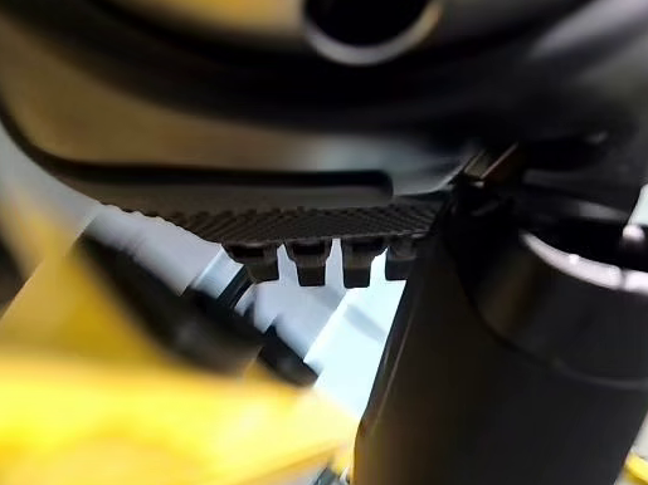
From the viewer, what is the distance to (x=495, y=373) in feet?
0.200

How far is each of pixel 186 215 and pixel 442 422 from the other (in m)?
0.063

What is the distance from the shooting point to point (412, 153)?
0.063 meters

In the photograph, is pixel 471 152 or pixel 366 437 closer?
pixel 471 152

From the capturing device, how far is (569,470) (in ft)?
0.203

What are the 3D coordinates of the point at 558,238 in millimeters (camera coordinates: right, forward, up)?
(38, 61, 1)

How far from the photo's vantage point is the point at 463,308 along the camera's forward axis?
0.063 metres

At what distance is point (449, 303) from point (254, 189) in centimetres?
4.0

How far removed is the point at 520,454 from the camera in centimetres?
6.3

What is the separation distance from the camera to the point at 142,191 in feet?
0.232

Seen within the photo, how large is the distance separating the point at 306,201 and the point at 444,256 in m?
0.027

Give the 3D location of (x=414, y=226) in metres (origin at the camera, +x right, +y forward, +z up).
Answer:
(0.020, 0.087, 0.003)

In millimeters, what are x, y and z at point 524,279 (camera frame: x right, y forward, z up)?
(30, 56, -6)

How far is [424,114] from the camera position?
2.26 inches

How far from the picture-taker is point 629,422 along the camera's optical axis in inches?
2.37

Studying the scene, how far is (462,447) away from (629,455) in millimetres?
29

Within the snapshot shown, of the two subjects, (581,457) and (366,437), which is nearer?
(581,457)

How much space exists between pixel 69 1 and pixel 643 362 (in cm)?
9.3

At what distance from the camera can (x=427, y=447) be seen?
2.73 inches
